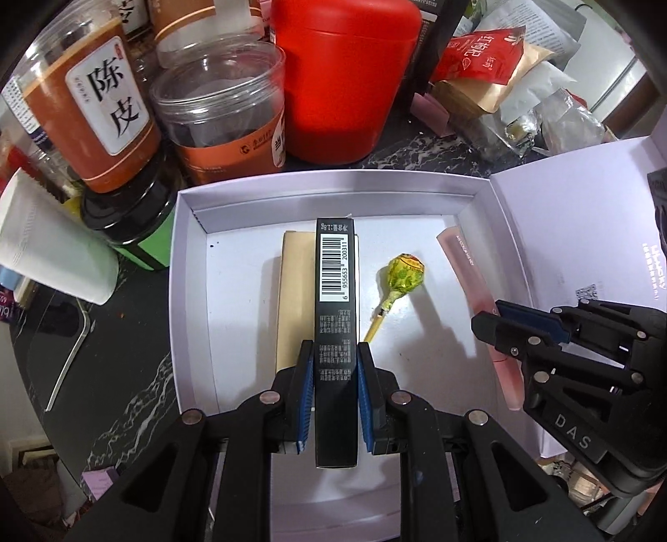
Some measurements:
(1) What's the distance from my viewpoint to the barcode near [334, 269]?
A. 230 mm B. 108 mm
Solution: B. 108 mm
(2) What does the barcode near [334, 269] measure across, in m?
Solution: 0.012 m
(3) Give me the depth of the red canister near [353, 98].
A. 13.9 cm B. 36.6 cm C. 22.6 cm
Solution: A. 13.9 cm
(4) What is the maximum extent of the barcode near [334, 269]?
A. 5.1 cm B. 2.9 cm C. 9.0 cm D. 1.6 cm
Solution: B. 2.9 cm
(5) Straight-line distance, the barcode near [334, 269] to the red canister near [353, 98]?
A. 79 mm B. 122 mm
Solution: B. 122 mm
